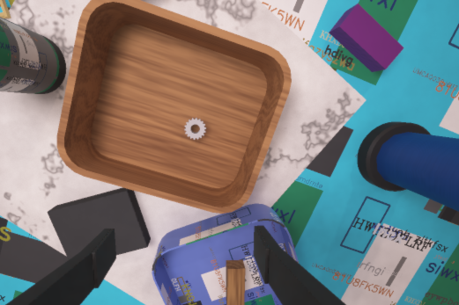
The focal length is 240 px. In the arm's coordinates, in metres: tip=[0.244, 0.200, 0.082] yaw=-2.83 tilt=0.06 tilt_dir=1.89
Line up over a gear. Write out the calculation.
Gear: at (191, 132)
Spot straight below the gripper: (193, 168)
Error right in the image ≈ -0.001 m
Error up in the image ≈ 0.049 m
Image right, in the arm's axes = (cos(yaw), sin(yaw)) = (cos(-2.83), sin(-2.83)) = (-0.952, -0.307)
Image up, in the arm's axes = (-sin(yaw), cos(yaw)) = (0.307, -0.952)
Move = error right × image right + error up × image up = -0.001 × (-0.952, -0.307) + 0.049 × (0.307, -0.952) = (0.016, -0.046) m
New position = tip + move = (0.244, 0.200) + (0.016, -0.046) = (0.260, 0.154) m
Length of the move = √(0.016² + (-0.046)²) = 0.049 m
Lined up before the move (within 0.02 m)? 0.049 ≥ 0.02, so no
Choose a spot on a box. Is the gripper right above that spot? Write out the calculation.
Box: at (98, 216)
Spot straight below the gripper: (193, 168)
Error right in the image ≈ -0.120 m
Error up in the image ≈ -0.057 m
Image right, in the arm's axes = (cos(yaw), sin(yaw)) = (cos(-2.83), sin(-2.83)) = (-0.952, -0.307)
Image up, in the arm's axes = (-sin(yaw), cos(yaw)) = (0.307, -0.952)
Move = error right × image right + error up × image up = -0.120 × (-0.952, -0.307) + (-0.057) × (0.307, -0.952) = (0.097, 0.091) m
New position = tip + move = (0.244, 0.200) + (0.097, 0.091) = (0.341, 0.291) m
Length of the move = √(0.097² + 0.091²) = 0.133 m
Lined up (within 0.02 m)? 0.133 ≥ 0.02, so no
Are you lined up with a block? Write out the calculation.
Block: at (235, 284)
Spot straight below the gripper: (193, 168)
Error right in the image ≈ 0.056 m
Error up in the image ≈ -0.161 m
Image right, in the arm's axes = (cos(yaw), sin(yaw)) = (cos(-2.83), sin(-2.83)) = (-0.952, -0.307)
Image up, in the arm's axes = (-sin(yaw), cos(yaw)) = (0.307, -0.952)
Move = error right × image right + error up × image up = 0.056 × (-0.952, -0.307) + (-0.161) × (0.307, -0.952) = (-0.103, 0.136) m
New position = tip + move = (0.244, 0.200) + (-0.103, 0.136) = (0.141, 0.336) m
Length of the move = √((-0.103)² + 0.136²) = 0.171 m
Lined up (within 0.02 m)? 0.171 ≥ 0.02, so no
